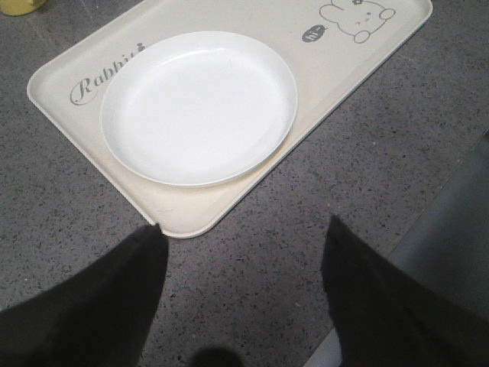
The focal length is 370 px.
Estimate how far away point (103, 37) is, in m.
0.427
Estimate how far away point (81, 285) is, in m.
0.079
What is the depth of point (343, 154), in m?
0.330
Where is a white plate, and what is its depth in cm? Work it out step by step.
Position in the image: (197, 110)
Edge pixels: (102, 125), (296, 92)
Size in pixels = √((296 − 102)² + (125 − 92)²) = 197 px
True size ≈ 18.2 cm
Distance from the camera = focal length × true size ÷ size in pixels = 370 × 18.2 ÷ 197 = 34.2 cm
